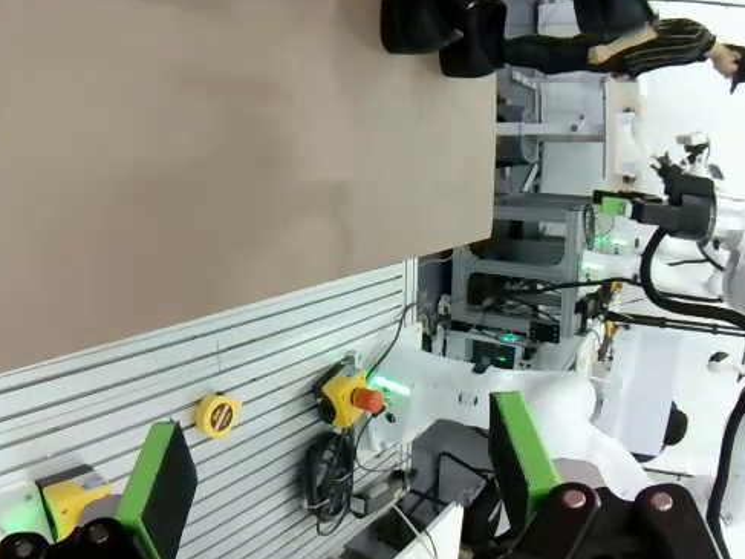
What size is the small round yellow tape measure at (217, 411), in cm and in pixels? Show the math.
Real span: about 5.6 cm
Endpoints: (208, 434), (224, 395)
Apparent span = sqrt((224 - 208)^2 + (434 - 395)^2) = 42 px
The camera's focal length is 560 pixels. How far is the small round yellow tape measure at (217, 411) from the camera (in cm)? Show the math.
Depth = focal length * real span / apparent span = 560 * 5.6 / 42 = 74.7 cm
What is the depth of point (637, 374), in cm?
263.8
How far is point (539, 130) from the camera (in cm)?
241.1
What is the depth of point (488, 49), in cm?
80.2
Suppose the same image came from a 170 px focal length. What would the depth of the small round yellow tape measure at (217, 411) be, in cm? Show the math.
Depth = focal length * real span / apparent span = 170 * 5.6 / 42 = 22.7 cm
